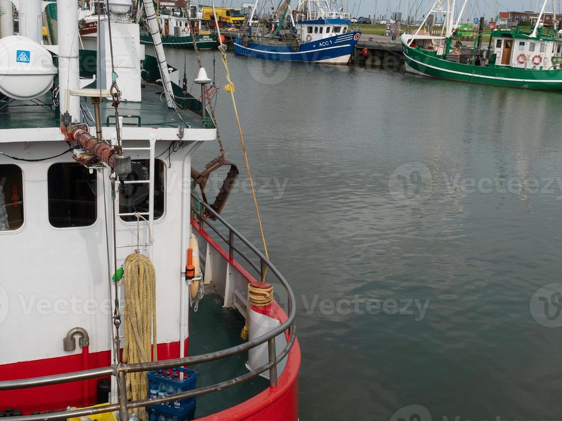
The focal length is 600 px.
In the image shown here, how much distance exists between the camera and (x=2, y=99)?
6806mm

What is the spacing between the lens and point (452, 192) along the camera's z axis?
22.1 metres

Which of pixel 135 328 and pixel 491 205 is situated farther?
pixel 491 205

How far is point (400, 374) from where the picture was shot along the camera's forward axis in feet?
36.1

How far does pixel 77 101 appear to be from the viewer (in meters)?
5.63

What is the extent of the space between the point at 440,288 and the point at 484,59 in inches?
1971

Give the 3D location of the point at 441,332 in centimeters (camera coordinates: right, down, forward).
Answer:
(326, 248, 1246)

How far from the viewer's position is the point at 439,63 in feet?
193

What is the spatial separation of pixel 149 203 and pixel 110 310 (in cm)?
127

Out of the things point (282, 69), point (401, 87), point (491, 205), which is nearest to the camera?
point (491, 205)

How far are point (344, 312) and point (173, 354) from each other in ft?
22.5

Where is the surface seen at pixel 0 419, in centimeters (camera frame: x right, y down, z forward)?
(-203, 151, 434)

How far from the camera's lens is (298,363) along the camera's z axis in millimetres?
6482

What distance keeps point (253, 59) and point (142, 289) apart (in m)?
70.9

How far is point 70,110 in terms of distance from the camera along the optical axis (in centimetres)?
563

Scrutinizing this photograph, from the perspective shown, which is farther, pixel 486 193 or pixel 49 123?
pixel 486 193

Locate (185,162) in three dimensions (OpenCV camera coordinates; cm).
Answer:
(-100, -50, 627)

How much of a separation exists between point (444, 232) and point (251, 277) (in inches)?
424

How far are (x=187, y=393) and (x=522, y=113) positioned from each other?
1621 inches

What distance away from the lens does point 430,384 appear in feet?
35.3

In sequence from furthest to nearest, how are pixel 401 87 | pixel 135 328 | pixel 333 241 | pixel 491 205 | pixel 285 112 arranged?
pixel 401 87
pixel 285 112
pixel 491 205
pixel 333 241
pixel 135 328

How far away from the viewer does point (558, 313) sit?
44.4 ft

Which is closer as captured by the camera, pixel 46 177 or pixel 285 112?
pixel 46 177
